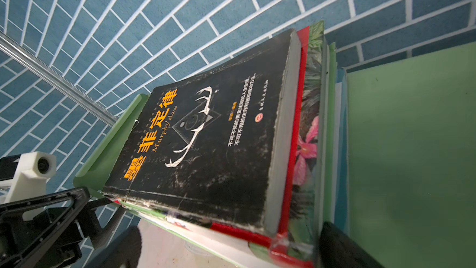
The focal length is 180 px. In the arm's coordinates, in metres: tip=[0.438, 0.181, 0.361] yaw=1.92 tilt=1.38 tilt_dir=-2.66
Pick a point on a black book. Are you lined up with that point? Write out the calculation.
Black book: at (203, 158)
Where the gripper would land if it went straight down: (232, 238)
Error right in the image ≈ -0.017 m
Error up in the image ≈ 0.053 m
Image right, in the arm's axes = (cos(yaw), sin(yaw)) = (cos(1.92), sin(1.92)) = (-0.342, 0.940)
Image up, in the arm's axes = (-sin(yaw), cos(yaw)) = (-0.940, -0.342)
Move = error right × image right + error up × image up = -0.017 × (-0.342, 0.940) + 0.053 × (-0.940, -0.342) = (-0.044, -0.034) m
New position = tip + move = (0.438, 0.181) + (-0.044, -0.034) = (0.394, 0.147) m
Length of the move = √((-0.044)² + (-0.034)²) = 0.056 m
Lined up (within 0.02 m)? 0.056 ≥ 0.02, so no
